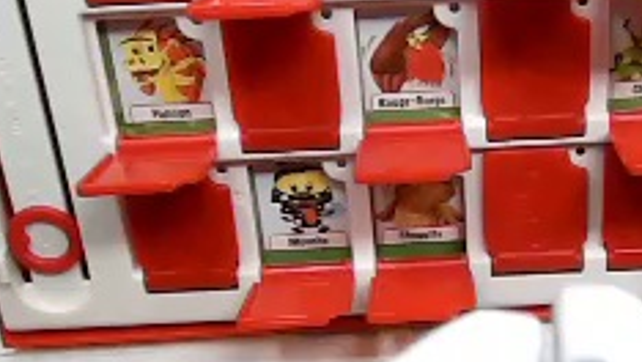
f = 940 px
Q1. I want to know how far the printed label at (155, 64) is from the camera. (in inches) Number only.
A1. 10

Q2. Measure the width of the printed label at (155, 64) from the image. (in inches) Number only.
A2. 1

